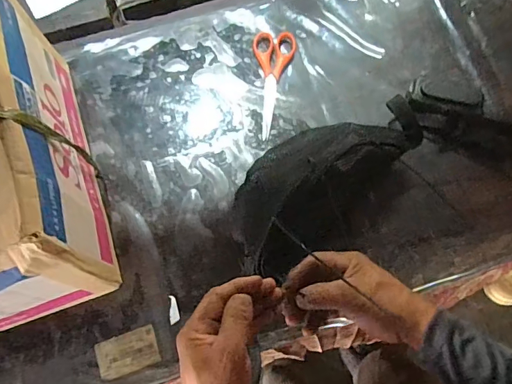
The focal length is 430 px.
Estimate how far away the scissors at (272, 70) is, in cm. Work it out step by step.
Edges: (256, 34), (267, 139)
Real size across the view ~ 16.2 cm
Size in the image = sqrt((267 - 256)**2 + (139 - 34)**2) = 106 px
Distance = focal length * real size / size in the image = 430 * 16.2 / 106 = 65.7 cm
